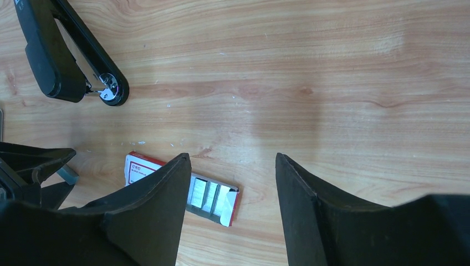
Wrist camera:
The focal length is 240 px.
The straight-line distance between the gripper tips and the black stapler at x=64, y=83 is 15.1cm.
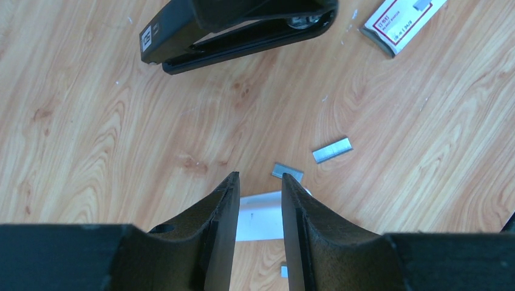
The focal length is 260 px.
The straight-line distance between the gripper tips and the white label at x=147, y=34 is 14.2cm.
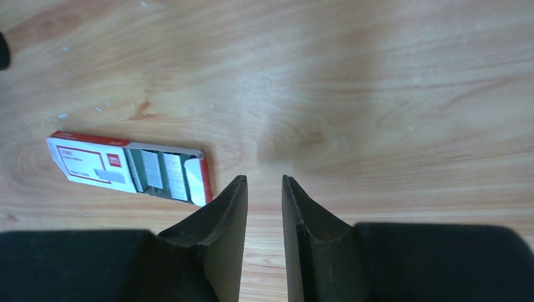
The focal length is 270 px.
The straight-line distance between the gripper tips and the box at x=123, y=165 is 9.7cm.
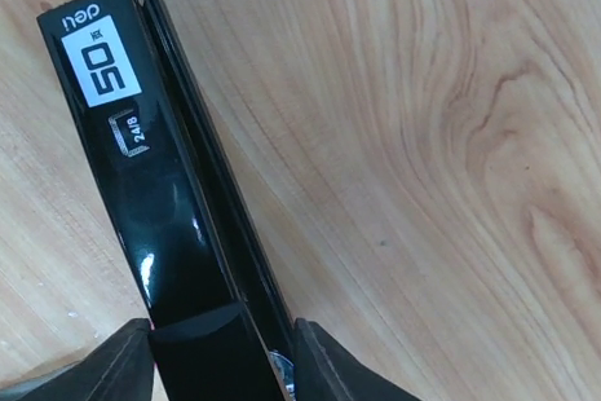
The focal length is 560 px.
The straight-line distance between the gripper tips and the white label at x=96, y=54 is 7.3cm.
